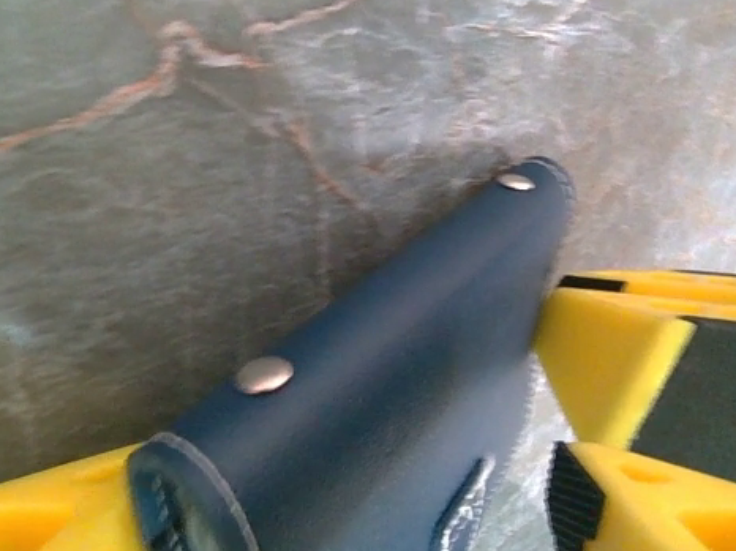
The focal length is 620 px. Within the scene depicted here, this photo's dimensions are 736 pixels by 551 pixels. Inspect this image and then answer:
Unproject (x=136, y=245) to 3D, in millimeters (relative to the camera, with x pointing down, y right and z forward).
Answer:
(-4, -32, 84)

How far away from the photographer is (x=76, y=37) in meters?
0.069

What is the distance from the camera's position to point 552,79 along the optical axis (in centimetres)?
13.8

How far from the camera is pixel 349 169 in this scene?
106 millimetres

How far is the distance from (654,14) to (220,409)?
0.152 metres

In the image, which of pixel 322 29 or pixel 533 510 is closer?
pixel 322 29

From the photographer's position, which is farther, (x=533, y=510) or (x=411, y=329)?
(x=533, y=510)

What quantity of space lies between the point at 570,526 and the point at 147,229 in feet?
0.235

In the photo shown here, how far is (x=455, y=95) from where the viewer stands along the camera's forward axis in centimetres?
11.7

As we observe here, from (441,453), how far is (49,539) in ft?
0.218

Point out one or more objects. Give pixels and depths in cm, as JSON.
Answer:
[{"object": "card holder", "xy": [387, 381], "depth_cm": 9.1}]

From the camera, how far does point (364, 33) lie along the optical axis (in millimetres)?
97

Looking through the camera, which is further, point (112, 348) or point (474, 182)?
point (474, 182)

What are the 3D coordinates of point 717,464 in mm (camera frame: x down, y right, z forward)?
(34, 63, 113)

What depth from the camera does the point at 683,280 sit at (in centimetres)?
16.0

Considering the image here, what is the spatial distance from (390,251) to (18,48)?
0.239 ft

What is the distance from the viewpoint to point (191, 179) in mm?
86

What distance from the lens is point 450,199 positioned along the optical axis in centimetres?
12.9
